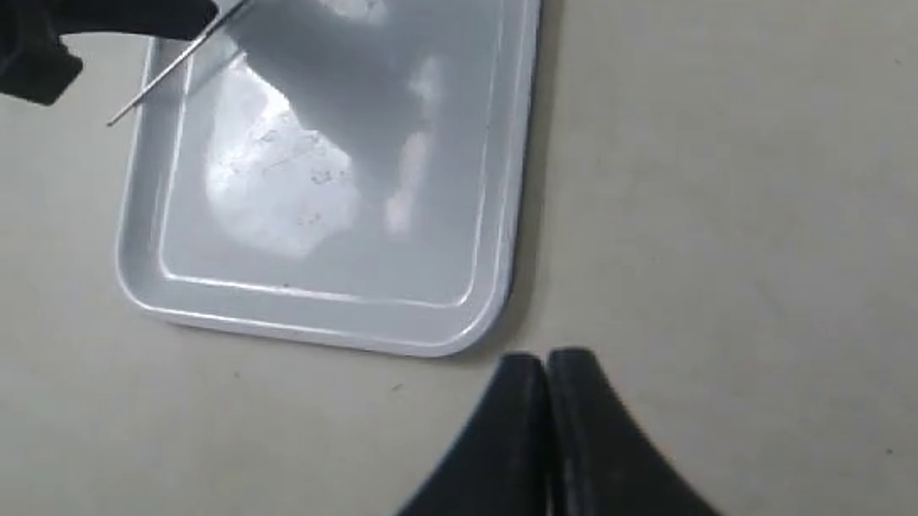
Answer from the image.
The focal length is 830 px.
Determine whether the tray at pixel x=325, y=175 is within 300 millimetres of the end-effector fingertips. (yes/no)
yes

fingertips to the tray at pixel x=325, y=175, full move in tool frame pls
left: 89 millimetres; down: 44 millimetres; forward: 233 millimetres

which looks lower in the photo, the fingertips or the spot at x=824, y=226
the fingertips

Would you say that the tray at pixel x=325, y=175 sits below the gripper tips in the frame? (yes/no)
no

